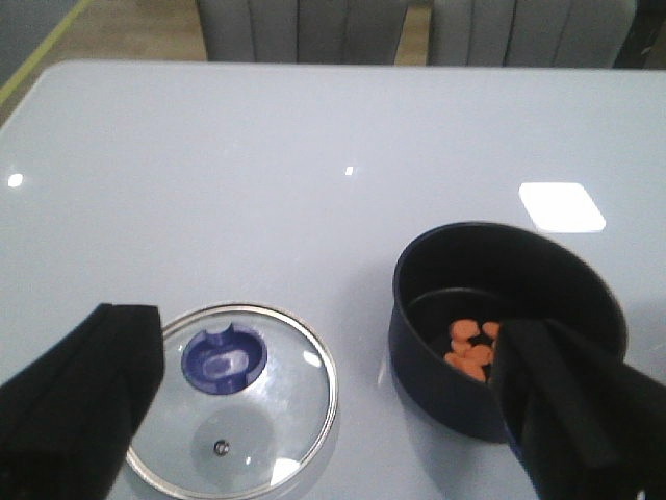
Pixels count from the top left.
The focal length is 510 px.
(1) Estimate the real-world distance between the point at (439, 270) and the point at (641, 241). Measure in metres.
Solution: 0.267
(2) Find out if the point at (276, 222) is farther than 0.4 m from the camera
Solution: Yes
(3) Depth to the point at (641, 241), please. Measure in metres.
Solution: 0.569
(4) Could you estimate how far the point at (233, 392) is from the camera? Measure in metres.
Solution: 0.350
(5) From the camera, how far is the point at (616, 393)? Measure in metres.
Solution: 0.078
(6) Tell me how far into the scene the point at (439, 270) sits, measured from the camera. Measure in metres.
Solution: 0.463
